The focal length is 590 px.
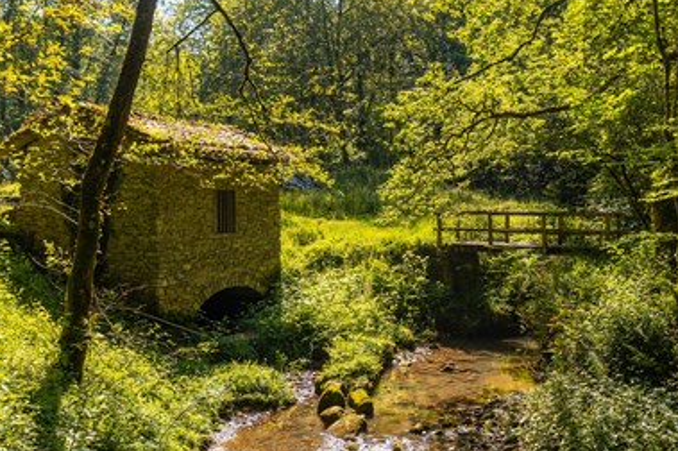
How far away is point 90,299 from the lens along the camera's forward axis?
773 cm

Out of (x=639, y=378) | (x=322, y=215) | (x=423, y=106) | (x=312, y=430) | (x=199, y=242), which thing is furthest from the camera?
(x=322, y=215)

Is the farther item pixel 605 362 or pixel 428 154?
pixel 428 154

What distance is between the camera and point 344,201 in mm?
26949

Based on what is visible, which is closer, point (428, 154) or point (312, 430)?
point (312, 430)

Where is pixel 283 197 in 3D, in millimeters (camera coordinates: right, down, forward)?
(-2444, -1239, 27485)

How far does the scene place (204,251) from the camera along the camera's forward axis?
15.5 metres

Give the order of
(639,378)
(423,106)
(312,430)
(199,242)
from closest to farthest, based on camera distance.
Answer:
(639,378) < (312,430) < (423,106) < (199,242)

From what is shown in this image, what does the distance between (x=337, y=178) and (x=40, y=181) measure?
16.4 meters

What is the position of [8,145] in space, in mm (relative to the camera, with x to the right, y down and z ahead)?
(-7885, -1889, 15274)

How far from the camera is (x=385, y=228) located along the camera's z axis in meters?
22.3

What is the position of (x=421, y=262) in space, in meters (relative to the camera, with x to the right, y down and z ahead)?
(2.63, 1.16, 18.50)

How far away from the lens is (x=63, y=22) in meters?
9.63

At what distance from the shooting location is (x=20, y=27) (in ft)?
33.8

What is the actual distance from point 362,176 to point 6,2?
65.1 feet

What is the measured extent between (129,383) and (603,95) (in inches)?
402

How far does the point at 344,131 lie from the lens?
33.5 meters

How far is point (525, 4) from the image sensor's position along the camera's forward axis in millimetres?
11960

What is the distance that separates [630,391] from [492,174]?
21713 mm

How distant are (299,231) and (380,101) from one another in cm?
1393

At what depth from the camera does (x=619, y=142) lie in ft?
42.6

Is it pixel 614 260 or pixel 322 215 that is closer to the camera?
pixel 614 260

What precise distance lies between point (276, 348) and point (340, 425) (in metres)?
4.16
